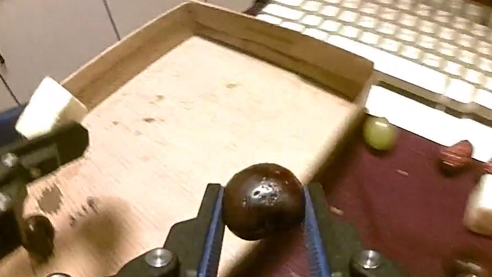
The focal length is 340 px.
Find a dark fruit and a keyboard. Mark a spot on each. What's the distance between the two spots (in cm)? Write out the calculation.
Dark fruit: pixel (263, 203), depth ≈ 10.3 cm
Keyboard: pixel (476, 62), depth ≈ 24.1 cm
Difference across the image ≈ 19.0 cm
Depth difference = 24.1 - 10.3 = 13.8 cm
Total distance = √(difference across the image² + depth difference²) = √(19.0² + 13.8²) = 23.5 cm
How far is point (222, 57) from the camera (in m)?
0.312
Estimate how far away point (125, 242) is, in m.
0.190
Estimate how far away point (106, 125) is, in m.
0.262
